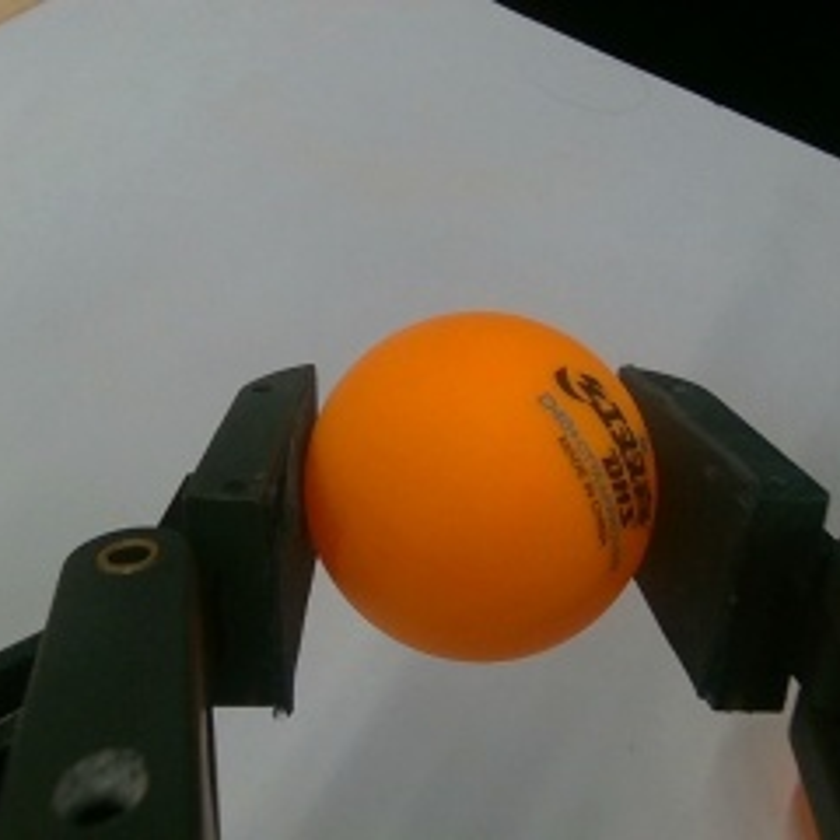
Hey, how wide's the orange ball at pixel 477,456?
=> 0.040 m
